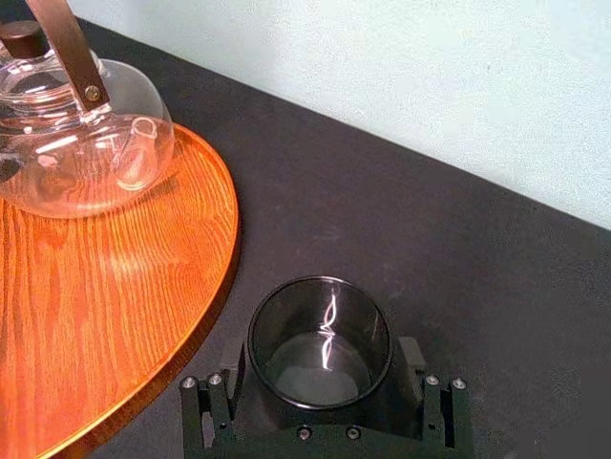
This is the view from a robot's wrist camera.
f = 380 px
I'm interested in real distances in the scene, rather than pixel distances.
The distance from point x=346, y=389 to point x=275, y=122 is 0.278 m.
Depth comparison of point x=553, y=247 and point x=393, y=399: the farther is point x=553, y=247.
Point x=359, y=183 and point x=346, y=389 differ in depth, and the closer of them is point x=346, y=389.
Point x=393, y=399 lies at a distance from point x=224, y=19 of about 0.398 m.
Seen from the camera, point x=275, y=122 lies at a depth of 0.389 m.
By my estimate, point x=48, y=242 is 0.281 m from the camera.
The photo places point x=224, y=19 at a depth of 0.398 m.
